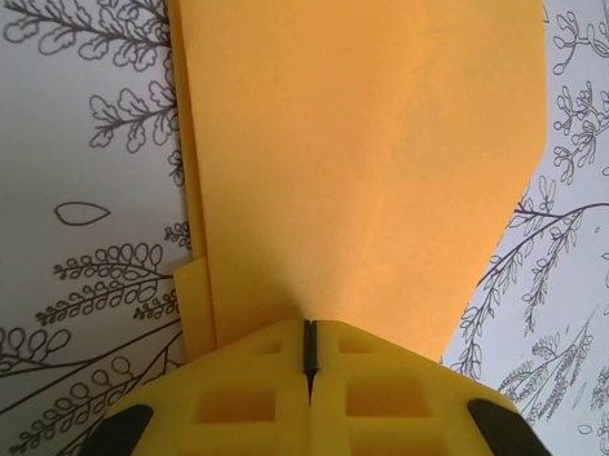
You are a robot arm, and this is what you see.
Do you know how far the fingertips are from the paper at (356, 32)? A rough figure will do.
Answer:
6 centimetres
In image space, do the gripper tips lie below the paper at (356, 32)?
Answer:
yes
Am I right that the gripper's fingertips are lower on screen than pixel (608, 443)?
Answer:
no
